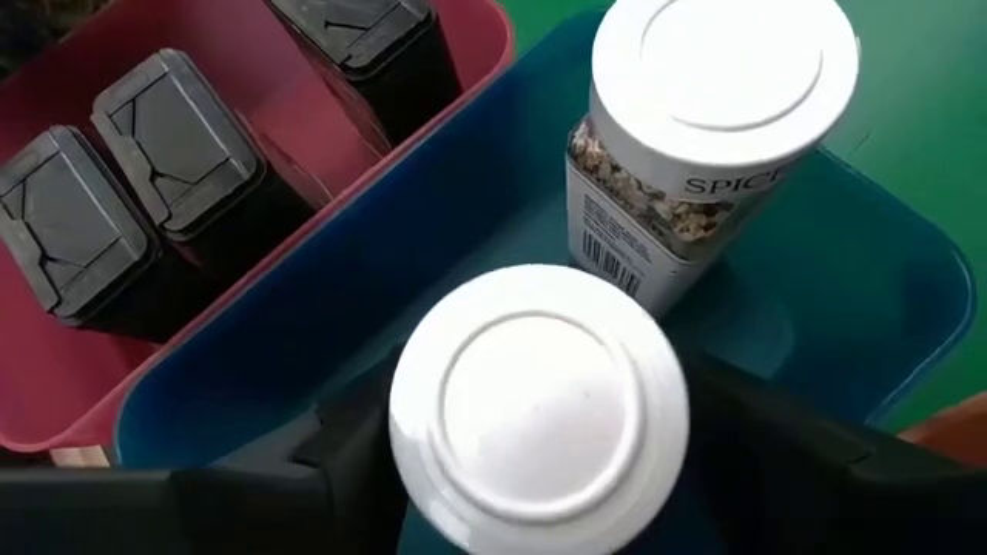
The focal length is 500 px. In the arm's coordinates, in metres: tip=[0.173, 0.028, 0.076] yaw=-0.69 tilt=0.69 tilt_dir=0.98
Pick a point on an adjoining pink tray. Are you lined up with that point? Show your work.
Adjoining pink tray: pixel (333, 147)
Where the gripper would land, going straight down: (544, 369)
Gap right in the picture ≈ -0.091 m
Gap up in the picture ≈ 0.115 m
Picture right, in the arm's axes = (cos(yaw), sin(yaw)) = (cos(-0.69), sin(-0.69)) = (0.771, -0.637)
Picture up, in the arm's axes = (-sin(yaw), cos(yaw)) = (0.637, 0.771)
Move = gap right · picture right + gap up · picture up = -0.091 · (0.771, -0.637) + 0.115 · (0.637, 0.771) = (0.003, 0.147) m
New position = tip + move = (0.173, 0.028) + (0.003, 0.147) = (0.176, 0.175) m
Distance to move = √(0.003² + 0.147²) = 0.147 m
Lined up (within 0.02 m)? 0.147 ≥ 0.02, so no
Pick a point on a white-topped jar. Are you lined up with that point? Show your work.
White-topped jar: pixel (537, 409)
Where the gripper would land, going straight down: (544, 369)
Gap right in the picture ≈ -0.001 m
Gap up in the picture ≈ -0.011 m
Picture right, in the arm's axes = (cos(yaw), sin(yaw)) = (cos(-0.69), sin(-0.69)) = (0.771, -0.637)
Picture up, in the arm's axes = (-sin(yaw), cos(yaw)) = (0.637, 0.771)
Move = gap right · picture right + gap up · picture up = -0.001 · (0.771, -0.637) + (-0.011) · (0.637, 0.771) = (-0.008, -0.008) m
New position = tip + move = (0.173, 0.028) + (-0.008, -0.008) = (0.165, 0.020) m
Distance to move = √((-0.008)² + (-0.008)²) = 0.011 m
Lined up (within 0.02 m)? 0.011 < 0.02, so yes
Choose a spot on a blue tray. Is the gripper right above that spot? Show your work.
Blue tray: pixel (864, 309)
Where the gripper would land, going straight down: (544, 369)
Gap right in the picture ≈ 0.093 m
Gap up in the picture ≈ 0.022 m
Picture right, in the arm's axes = (cos(yaw), sin(yaw)) = (cos(-0.69), sin(-0.69)) = (0.771, -0.637)
Picture up, in the arm's axes = (-sin(yaw), cos(yaw)) = (0.637, 0.771)
Move = gap right · picture right + gap up · picture up = 0.093 · (0.771, -0.637) + 0.022 · (0.637, 0.771) = (0.086, -0.042) m
New position = tip + move = (0.173, 0.028) + (0.086, -0.042) = (0.259, -0.014) m
Distance to move = √(0.086² + (-0.042)²) = 0.096 m
Lined up (within 0.02 m)? 0.096 ≥ 0.02, so no
